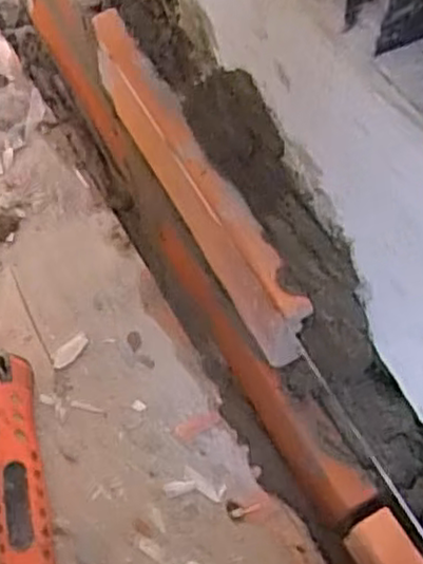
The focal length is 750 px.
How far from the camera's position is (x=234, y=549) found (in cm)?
41.6

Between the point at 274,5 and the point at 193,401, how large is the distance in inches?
9.37

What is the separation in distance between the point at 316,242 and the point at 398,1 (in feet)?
0.430

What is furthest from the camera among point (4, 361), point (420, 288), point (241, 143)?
point (4, 361)

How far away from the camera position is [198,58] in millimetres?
403

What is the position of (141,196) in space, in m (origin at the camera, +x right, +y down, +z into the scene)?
(-0.046, -0.056, 0.490)

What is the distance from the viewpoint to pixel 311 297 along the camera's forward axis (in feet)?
1.159

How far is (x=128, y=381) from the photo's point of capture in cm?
46.2

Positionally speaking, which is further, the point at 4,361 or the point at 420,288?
the point at 4,361

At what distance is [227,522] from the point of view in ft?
1.382

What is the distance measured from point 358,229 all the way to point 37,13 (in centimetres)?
38.3

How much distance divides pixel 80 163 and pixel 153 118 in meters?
0.166

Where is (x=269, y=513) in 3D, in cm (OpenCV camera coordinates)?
(3.2, 13.0, 42.2)

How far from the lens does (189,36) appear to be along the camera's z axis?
16.15 inches

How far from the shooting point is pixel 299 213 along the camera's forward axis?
1.193 ft

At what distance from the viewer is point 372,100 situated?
0.278 metres

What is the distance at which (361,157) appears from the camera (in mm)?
304

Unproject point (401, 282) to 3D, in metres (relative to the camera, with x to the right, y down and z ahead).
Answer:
(0.078, 0.000, 0.313)

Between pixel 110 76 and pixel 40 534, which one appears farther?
pixel 110 76

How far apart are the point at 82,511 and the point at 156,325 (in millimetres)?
125

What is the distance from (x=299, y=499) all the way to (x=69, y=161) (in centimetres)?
29.0

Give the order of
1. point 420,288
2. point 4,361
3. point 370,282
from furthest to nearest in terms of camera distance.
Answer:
point 4,361, point 370,282, point 420,288

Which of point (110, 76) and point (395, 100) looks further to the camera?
point (110, 76)
